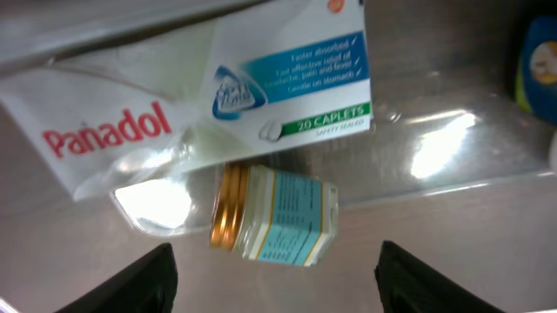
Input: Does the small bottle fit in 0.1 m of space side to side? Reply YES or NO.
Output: YES.
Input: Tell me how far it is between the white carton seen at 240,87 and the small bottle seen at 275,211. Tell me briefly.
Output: 0.051 m or so.
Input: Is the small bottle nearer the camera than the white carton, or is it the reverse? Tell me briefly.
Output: The white carton is the nearer one.
